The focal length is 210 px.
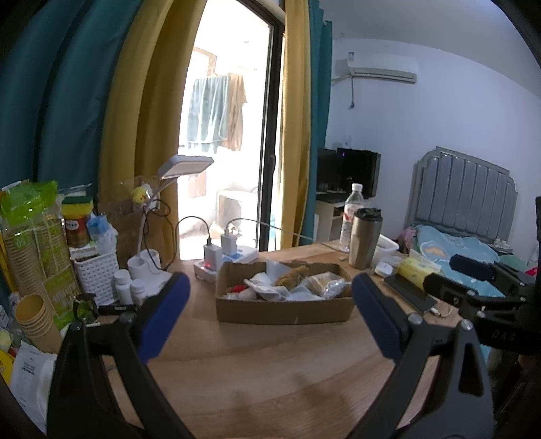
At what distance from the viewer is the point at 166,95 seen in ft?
1.561

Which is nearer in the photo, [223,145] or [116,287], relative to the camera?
[116,287]

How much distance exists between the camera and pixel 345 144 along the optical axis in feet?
6.663

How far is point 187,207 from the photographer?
2237 mm

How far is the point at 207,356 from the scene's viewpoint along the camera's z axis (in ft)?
0.873

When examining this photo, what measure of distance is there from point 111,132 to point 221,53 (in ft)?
7.123

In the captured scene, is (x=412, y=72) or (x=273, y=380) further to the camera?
(x=412, y=72)

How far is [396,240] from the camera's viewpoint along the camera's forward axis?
201.4 cm

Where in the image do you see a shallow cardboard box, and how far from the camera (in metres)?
(284, 309), 0.328 metres

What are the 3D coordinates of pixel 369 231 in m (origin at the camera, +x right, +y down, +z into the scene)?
(0.271, 0.035, 0.510)

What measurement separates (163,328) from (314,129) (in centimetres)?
132.3

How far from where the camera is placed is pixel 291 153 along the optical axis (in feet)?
3.624

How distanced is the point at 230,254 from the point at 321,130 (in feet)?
5.088

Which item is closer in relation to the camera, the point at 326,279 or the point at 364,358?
the point at 364,358

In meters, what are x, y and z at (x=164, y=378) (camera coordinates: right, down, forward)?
(-0.152, 0.234, 0.204)

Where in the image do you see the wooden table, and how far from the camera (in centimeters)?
(271, 382), 23.0 centimeters

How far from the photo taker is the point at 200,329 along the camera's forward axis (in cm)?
32.0

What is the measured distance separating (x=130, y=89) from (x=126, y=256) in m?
0.436

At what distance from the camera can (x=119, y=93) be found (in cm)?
37.3
